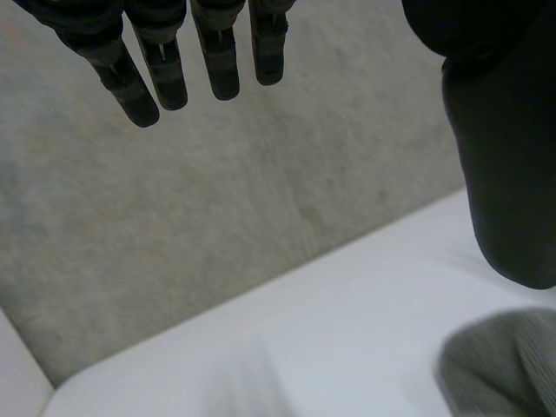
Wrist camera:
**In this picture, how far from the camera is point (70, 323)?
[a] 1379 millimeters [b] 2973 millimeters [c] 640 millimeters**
[c]

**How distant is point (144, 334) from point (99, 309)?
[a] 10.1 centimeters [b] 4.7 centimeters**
[a]

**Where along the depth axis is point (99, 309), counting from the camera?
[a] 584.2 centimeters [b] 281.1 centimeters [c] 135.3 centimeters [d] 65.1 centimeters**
[d]

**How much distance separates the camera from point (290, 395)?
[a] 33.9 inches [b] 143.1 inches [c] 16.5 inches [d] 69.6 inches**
[c]

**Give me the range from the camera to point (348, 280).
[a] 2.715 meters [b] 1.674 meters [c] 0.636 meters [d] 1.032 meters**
[c]

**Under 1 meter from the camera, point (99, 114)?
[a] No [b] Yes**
[b]

